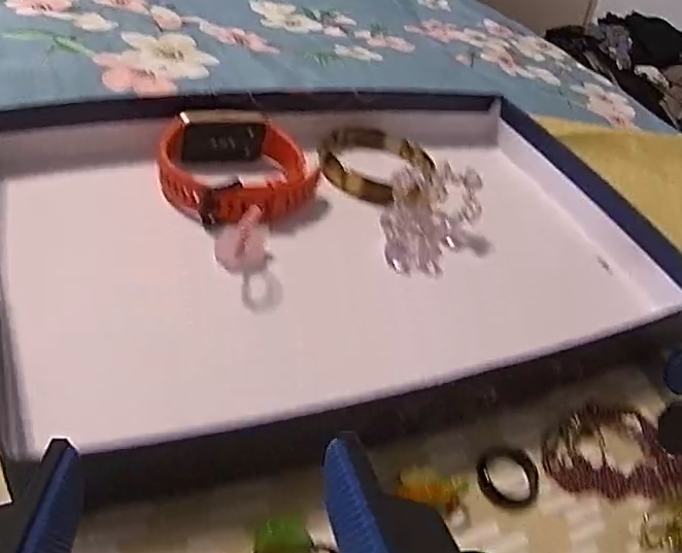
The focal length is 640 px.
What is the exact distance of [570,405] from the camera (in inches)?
9.09

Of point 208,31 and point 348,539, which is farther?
point 208,31

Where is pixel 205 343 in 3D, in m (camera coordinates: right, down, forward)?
(-0.046, 0.023, 0.211)

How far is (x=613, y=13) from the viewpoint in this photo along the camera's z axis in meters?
1.666

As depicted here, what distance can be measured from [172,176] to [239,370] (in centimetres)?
9.6

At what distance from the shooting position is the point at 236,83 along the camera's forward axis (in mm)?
537

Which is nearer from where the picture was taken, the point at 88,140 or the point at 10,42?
the point at 88,140

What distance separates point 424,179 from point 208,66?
33.2cm

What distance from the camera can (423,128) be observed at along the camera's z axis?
36.0 centimetres

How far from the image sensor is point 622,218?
31.4 cm

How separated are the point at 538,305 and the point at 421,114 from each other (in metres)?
0.140

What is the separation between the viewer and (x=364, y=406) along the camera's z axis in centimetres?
17.0

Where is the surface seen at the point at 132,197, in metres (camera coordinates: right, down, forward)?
(-0.089, -0.035, 0.263)

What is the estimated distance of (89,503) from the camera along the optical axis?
5.85 inches

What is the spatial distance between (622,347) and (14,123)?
0.904ft

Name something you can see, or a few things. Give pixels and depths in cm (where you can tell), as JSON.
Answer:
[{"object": "maroon bead bracelet", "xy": [619, 453]}, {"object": "clear bead bracelet", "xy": [428, 223]}, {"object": "black ring", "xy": [507, 477]}, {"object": "orange watch", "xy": [234, 165]}, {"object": "blue floral duvet", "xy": [42, 18], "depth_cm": 52.4}, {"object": "pink ring", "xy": [248, 247]}]

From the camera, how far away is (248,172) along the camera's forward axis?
11.69 inches

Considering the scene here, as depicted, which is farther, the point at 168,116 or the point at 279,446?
the point at 168,116
